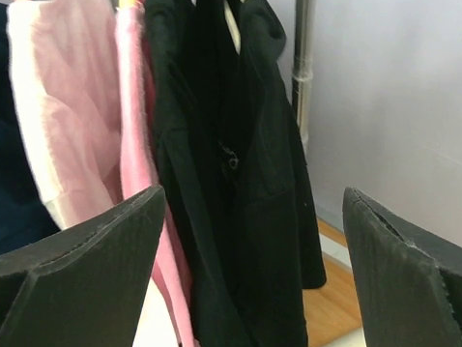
Prompt: With col = 1 - int(2 * x / width), which index would the cloth at pixel (6, 217) get, column 1 or column 0?
[A] column 1
[B] column 0
Response: A

Prompt: If you cut the picture in two and binned the half without the part of the cloth at pixel (6, 217), which half, left or right, did you bin?
[A] right
[B] left
Response: A

